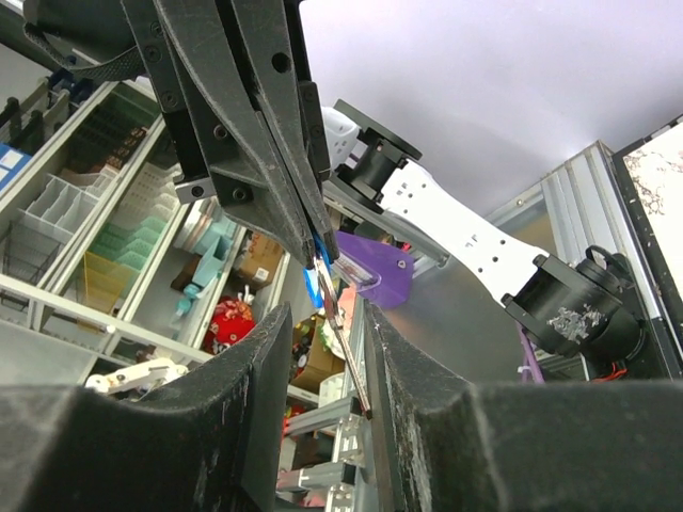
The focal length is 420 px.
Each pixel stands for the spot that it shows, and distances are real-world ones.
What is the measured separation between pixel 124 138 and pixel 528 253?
2.417 meters

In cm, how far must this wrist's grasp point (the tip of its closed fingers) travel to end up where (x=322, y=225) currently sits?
3.2

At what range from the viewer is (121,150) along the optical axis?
2.209 metres

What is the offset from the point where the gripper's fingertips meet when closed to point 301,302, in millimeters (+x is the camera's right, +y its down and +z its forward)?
(-276, 270, 2614)

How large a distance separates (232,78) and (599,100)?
0.550 metres

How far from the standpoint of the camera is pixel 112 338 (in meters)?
1.881

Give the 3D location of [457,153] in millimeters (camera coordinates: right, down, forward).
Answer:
(174, -162, 643)

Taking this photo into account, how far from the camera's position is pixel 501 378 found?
551 mm

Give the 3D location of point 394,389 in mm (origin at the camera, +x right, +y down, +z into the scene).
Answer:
(9, 24, 76)

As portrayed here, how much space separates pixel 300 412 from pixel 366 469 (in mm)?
1508

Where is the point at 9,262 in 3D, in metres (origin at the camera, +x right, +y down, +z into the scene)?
(-1.481, 0.020, 1.827)

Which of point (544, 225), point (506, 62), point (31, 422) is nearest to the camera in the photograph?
point (31, 422)

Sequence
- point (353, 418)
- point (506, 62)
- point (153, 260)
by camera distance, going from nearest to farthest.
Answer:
point (506, 62)
point (353, 418)
point (153, 260)

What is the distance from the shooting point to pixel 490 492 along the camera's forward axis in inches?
1.24

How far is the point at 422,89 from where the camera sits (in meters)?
0.567

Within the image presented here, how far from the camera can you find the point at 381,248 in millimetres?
825

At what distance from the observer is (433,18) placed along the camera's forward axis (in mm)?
492

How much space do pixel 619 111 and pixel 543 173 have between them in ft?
0.427

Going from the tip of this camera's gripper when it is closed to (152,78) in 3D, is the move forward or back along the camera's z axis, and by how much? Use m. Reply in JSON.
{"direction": "forward", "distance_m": 0.027}

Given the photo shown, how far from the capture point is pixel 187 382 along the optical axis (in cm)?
8.2

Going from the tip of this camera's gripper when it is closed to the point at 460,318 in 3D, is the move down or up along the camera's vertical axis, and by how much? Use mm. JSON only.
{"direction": "down", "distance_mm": 76}

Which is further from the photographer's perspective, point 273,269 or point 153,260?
point 273,269

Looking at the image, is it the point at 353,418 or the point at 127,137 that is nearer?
the point at 353,418

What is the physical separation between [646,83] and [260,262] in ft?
6.575

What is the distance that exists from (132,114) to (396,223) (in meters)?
2.260

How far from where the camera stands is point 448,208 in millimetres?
445
